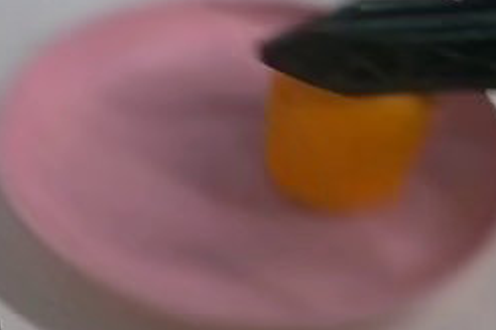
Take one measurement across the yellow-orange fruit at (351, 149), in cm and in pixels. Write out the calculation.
Real span ≈ 5.5 cm
Edge pixels: (264, 137), (414, 159)
Span in pixels = sqrt((414 - 264)^2 + (159 - 137)^2) = 152 px
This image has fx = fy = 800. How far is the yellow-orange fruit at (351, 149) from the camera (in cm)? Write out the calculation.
Depth = focal length * real span / span in pixels = 800 * 5.5 / 152 = 28.9 cm
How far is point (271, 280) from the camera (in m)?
0.278
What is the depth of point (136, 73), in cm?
35.1
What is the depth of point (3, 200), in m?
0.301
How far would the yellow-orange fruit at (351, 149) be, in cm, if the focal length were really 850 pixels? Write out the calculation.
Depth = focal length * real span / span in pixels = 850 * 5.5 / 152 = 30.8 cm
